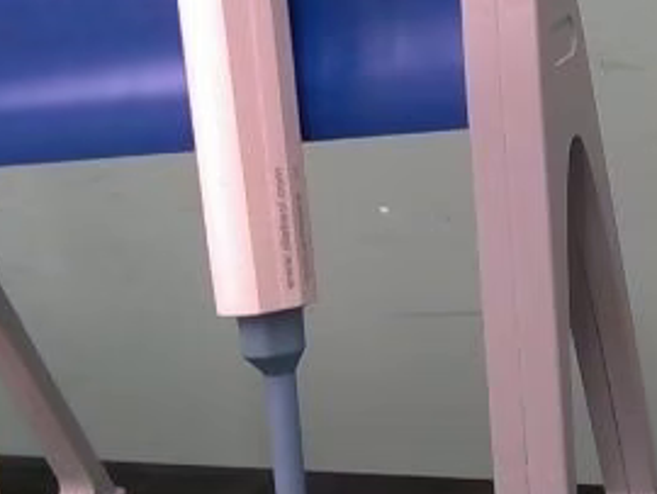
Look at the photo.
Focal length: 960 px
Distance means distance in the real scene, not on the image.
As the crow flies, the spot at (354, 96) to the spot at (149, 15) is 7.1 cm.
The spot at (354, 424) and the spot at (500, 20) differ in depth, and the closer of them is the spot at (500, 20).
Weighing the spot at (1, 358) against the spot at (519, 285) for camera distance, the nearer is the spot at (519, 285).
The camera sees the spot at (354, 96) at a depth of 27.3 cm.
